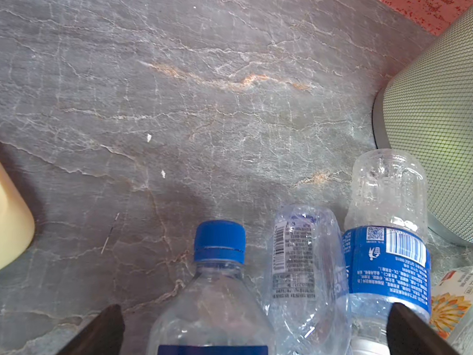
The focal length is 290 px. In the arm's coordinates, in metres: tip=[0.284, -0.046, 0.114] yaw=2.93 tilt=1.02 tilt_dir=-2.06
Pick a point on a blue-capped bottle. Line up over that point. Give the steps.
Blue-capped bottle: pixel (211, 345)
Where the gripper would land: (212, 322)
Offset right in the image ≈ -0.001 m
Offset up in the image ≈ -0.008 m
Image right, in the arm's axes = (cos(yaw), sin(yaw)) = (cos(2.93), sin(2.93)) = (-0.978, 0.210)
Image up, in the arm's axes = (-sin(yaw), cos(yaw)) = (-0.210, -0.978)
Move = offset right × image right + offset up × image up = -0.001 × (-0.978, 0.210) + (-0.008) × (-0.210, -0.978) = (0.003, 0.008) m
Goal = tip + move = (0.284, -0.046) + (0.003, 0.008) = (0.287, -0.038) m
Distance to move = √(0.003² + 0.008²) = 0.009 m
Lined up before moving (within 0.02 m)? 0.009 < 0.02, so yes
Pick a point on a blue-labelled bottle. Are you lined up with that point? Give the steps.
Blue-labelled bottle: pixel (386, 255)
Where the gripper would land: (212, 322)
Offset right in the image ≈ 0.123 m
Offset up in the image ≈ 0.036 m
Image right, in the arm's axes = (cos(yaw), sin(yaw)) = (cos(2.93), sin(2.93)) = (-0.978, 0.210)
Image up, in the arm's axes = (-sin(yaw), cos(yaw)) = (-0.210, -0.978)
Move = offset right × image right + offset up × image up = 0.123 × (-0.978, 0.210) + 0.036 × (-0.210, -0.978) = (-0.128, -0.009) m
Goal = tip + move = (0.284, -0.046) + (-0.128, -0.009) = (0.156, -0.055) m
Distance to move = √((-0.128)² + (-0.009)²) = 0.128 m
Lined up (within 0.02 m)? 0.128 ≥ 0.02, so no
